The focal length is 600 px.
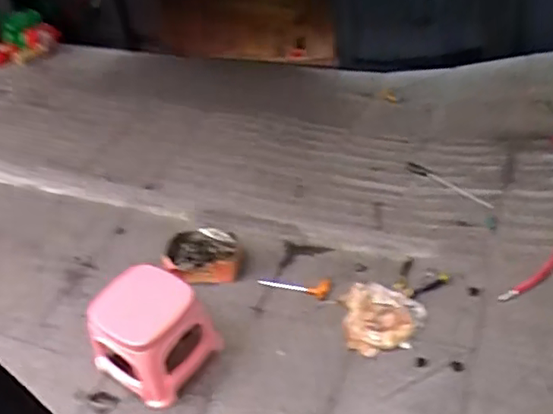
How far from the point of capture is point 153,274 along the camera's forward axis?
147.2 cm

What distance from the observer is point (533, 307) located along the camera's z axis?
4.754ft

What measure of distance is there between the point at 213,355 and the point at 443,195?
853 millimetres

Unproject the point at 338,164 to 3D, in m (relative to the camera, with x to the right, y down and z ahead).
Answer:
(0.214, -0.148, 2.072)

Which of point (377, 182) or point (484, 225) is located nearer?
point (484, 225)

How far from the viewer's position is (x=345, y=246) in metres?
1.75

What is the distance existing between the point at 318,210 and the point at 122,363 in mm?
725

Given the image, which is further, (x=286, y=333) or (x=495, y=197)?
(x=495, y=197)

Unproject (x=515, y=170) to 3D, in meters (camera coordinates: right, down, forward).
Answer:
(0.735, -0.113, 1.823)

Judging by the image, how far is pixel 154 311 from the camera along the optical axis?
1.40 m

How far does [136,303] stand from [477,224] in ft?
3.22

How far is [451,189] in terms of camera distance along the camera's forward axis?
184.3 centimetres

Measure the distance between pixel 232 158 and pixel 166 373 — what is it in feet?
2.91

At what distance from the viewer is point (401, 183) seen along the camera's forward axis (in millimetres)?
1928

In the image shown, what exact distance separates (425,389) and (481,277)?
0.35 metres

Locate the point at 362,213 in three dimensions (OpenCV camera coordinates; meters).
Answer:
(0.266, 0.020, 1.848)

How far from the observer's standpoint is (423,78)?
2186 millimetres

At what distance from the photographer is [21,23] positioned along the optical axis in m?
2.61

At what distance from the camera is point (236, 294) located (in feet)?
5.50

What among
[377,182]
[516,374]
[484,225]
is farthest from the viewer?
[377,182]

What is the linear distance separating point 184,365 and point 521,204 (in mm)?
1043

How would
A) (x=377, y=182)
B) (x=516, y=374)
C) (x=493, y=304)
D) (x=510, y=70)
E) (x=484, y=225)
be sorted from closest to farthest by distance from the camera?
1. (x=516, y=374)
2. (x=493, y=304)
3. (x=484, y=225)
4. (x=377, y=182)
5. (x=510, y=70)
